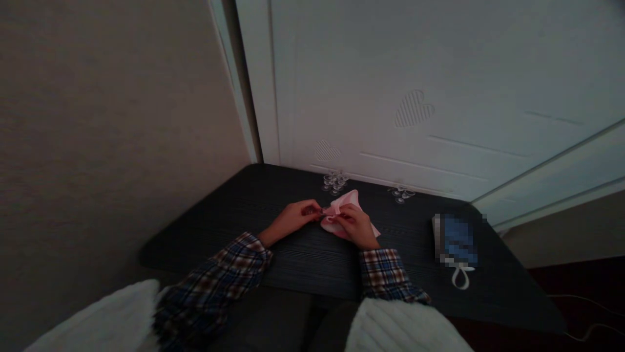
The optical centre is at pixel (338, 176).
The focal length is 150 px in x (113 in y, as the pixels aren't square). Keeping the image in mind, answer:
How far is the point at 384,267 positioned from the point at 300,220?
0.183 metres

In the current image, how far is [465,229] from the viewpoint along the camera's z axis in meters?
0.355

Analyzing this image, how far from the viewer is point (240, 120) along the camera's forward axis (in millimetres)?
396

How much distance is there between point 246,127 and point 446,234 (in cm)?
61.8

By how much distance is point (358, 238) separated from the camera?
0.306 metres

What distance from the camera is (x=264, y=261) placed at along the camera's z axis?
0.250 metres

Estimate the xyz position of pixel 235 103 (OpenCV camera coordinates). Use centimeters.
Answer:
(-24.0, -22.6, 35.9)

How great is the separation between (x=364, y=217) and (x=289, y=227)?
0.502 ft

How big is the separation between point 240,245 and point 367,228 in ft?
0.732

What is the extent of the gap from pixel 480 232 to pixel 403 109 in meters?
0.475

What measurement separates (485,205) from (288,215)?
676 millimetres

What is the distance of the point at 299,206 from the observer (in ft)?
1.052

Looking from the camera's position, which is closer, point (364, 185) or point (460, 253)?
point (460, 253)

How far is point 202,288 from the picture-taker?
0.203 m

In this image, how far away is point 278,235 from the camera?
288mm

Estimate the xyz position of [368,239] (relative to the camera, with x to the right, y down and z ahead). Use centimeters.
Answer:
(6.0, 16.3, 30.7)

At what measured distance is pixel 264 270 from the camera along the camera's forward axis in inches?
10.14

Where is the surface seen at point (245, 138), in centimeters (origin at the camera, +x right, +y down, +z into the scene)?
(-26.5, -14.9, 44.2)

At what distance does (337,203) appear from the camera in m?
0.319
